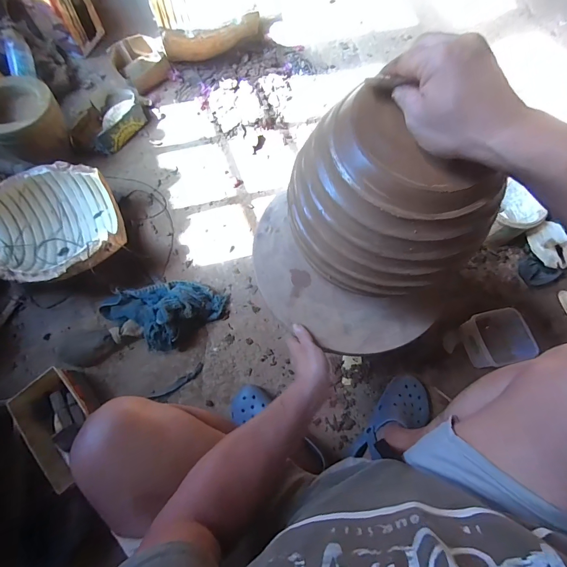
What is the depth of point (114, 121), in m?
1.044
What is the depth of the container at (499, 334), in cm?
83.1
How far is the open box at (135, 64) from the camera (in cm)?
115.3
